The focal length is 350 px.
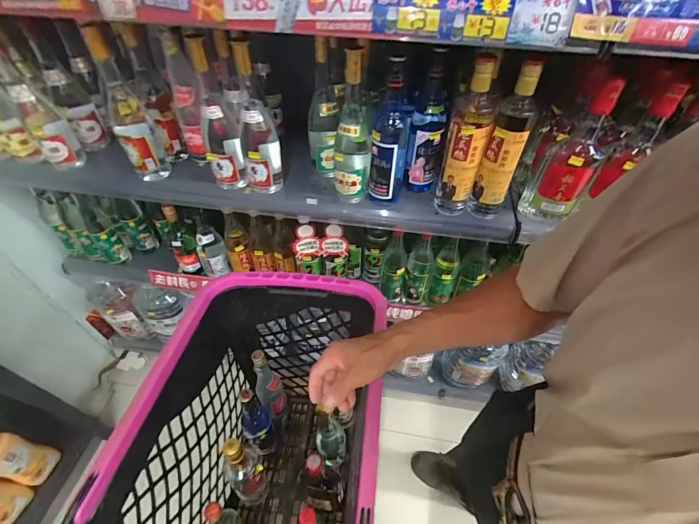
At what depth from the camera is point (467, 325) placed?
42.9 cm

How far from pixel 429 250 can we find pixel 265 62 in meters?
0.55

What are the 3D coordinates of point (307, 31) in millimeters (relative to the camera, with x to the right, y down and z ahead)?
(-55, -307, 474)

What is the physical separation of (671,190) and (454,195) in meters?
0.44

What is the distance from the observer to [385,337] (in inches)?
16.89

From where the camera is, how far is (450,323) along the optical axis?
0.43 m

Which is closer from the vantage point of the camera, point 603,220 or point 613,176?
point 603,220

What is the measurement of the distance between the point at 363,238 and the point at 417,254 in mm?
187

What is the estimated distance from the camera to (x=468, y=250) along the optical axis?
2.632ft

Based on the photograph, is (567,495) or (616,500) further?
(567,495)

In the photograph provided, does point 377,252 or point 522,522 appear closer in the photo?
point 522,522

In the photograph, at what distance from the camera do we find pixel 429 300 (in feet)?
3.00

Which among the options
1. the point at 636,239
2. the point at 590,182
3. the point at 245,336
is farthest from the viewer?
the point at 245,336

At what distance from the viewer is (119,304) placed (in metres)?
1.12

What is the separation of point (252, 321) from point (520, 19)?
72.6cm

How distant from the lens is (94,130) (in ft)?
2.66

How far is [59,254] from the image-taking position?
1003 millimetres

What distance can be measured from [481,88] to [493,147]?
0.10m

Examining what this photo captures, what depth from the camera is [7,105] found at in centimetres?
69.4

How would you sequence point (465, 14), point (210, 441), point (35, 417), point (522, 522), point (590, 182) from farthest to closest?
1. point (35, 417)
2. point (210, 441)
3. point (590, 182)
4. point (465, 14)
5. point (522, 522)

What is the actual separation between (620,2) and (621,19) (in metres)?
0.02

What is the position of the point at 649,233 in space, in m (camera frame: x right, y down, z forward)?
(0.206, -0.020, 0.237)

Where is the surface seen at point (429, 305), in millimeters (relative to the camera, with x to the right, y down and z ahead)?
(214, 116, 924)
